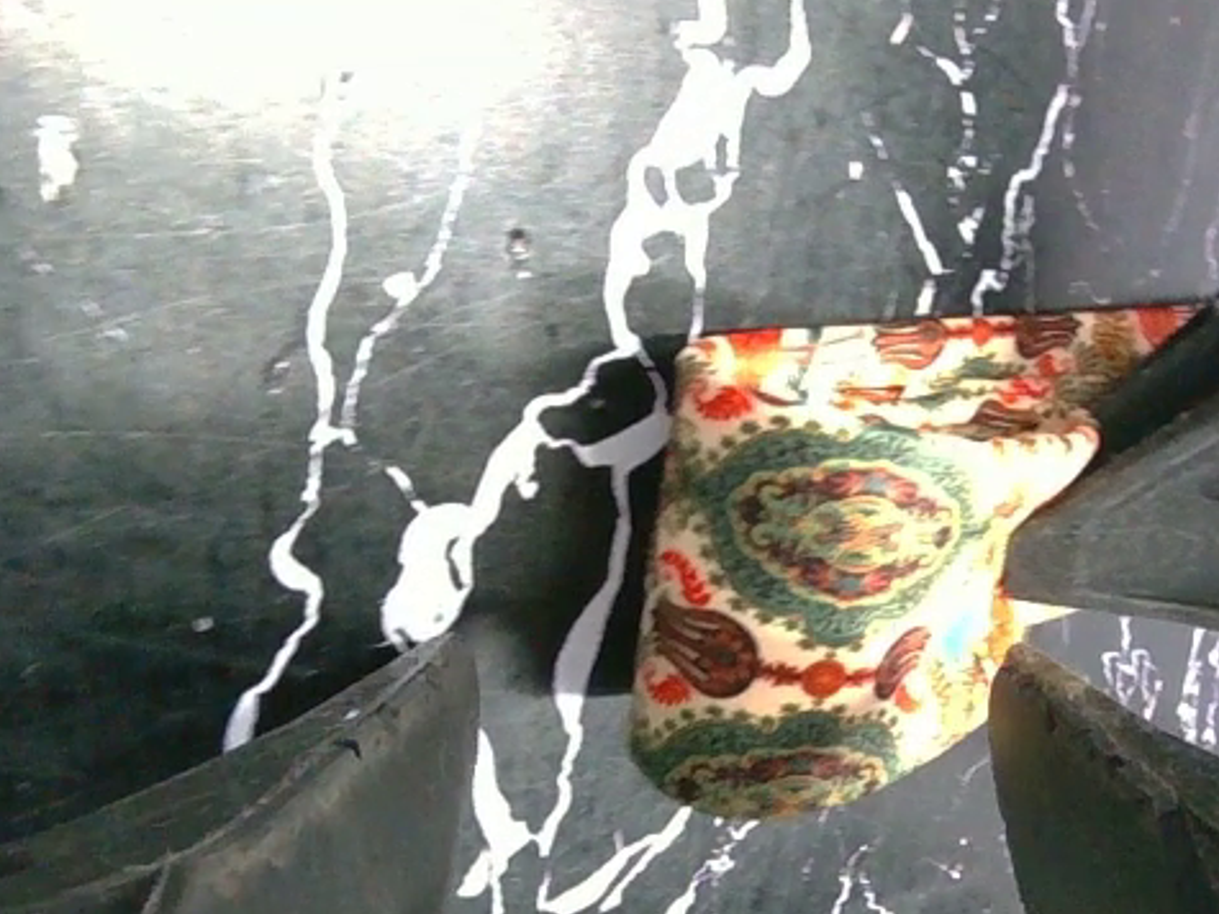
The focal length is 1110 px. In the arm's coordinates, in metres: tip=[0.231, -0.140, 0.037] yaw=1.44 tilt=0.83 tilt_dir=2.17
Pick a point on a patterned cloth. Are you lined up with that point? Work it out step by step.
Patterned cloth: at (876, 442)
Spot straight below the gripper: (708, 649)
Offset right in the picture ~ 0.022 m
Offset up in the picture ~ 0.028 m
Picture right, in the arm's axes = (cos(yaw), sin(yaw)) = (cos(1.44), sin(1.44)) = (0.130, 0.991)
Picture up, in the arm's axes = (-sin(yaw), cos(yaw)) = (-0.991, 0.130)
Move = offset right * picture right + offset up * picture up = 0.022 * (0.130, 0.991) + 0.028 * (-0.991, 0.130) = (-0.025, 0.025) m
Goal = tip + move = (0.231, -0.140) + (-0.025, 0.025) = (0.206, -0.115) m
Distance to move = sqrt((-0.025)**2 + 0.025**2) = 0.035 m
Lined up (within 0.02 m)? 0.035 >= 0.02, so no
